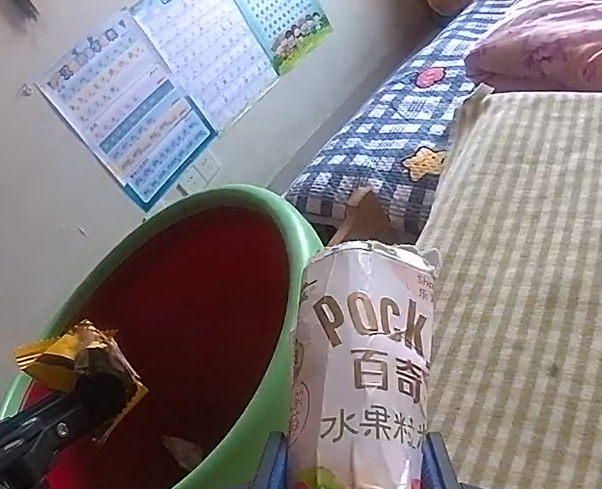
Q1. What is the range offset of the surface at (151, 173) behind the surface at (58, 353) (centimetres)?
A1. 144.4cm

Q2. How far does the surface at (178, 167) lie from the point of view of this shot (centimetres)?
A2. 171.2cm

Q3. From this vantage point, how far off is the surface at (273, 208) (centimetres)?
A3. 28.1cm

